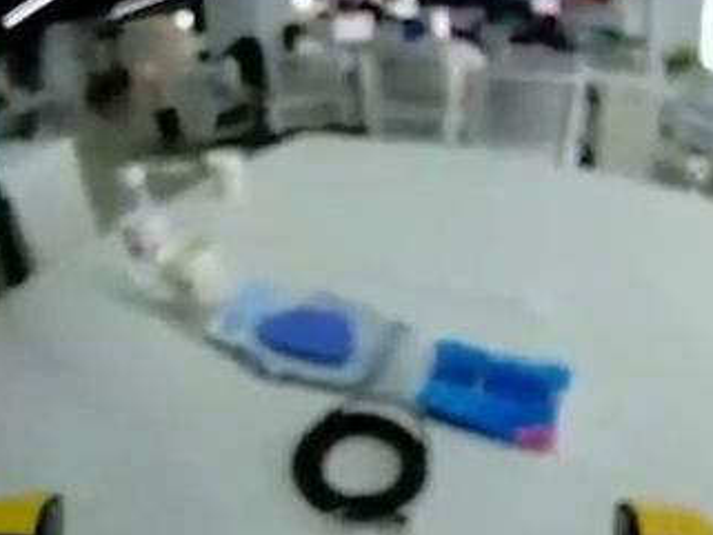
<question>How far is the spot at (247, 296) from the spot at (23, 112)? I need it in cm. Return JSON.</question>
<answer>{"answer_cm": 576.1}</answer>
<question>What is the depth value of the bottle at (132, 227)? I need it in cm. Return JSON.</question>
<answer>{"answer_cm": 53.6}</answer>
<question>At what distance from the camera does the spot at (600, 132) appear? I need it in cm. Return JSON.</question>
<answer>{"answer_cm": 264.3}</answer>
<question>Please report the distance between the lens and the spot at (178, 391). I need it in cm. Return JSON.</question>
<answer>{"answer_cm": 43.7}</answer>
